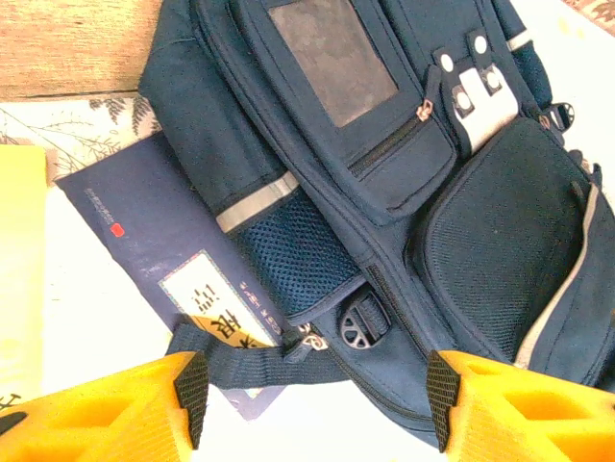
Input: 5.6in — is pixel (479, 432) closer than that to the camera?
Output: yes
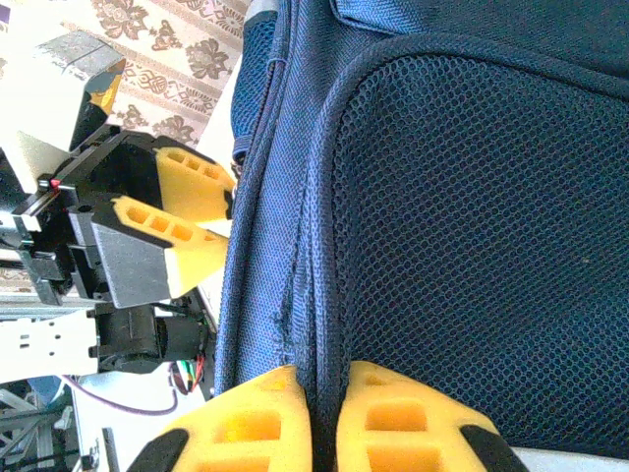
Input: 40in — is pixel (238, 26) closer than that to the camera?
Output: yes
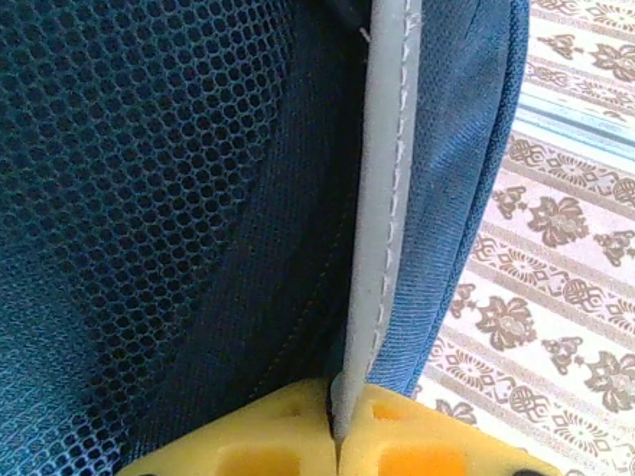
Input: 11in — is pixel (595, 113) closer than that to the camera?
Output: no
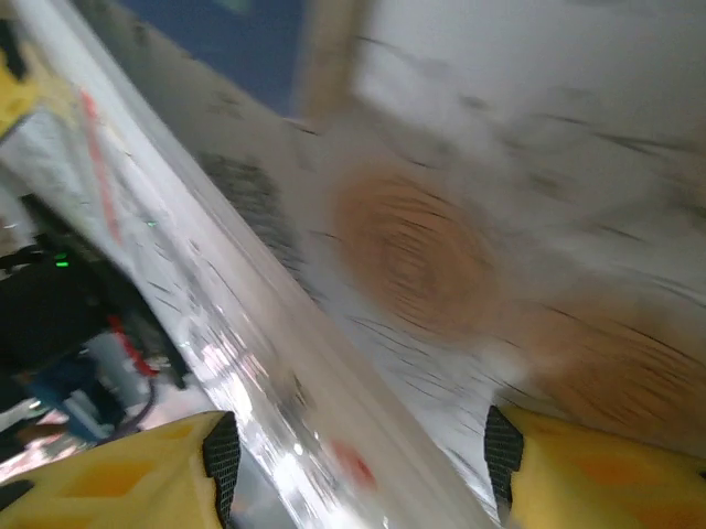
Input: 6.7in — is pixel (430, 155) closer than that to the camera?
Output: yes
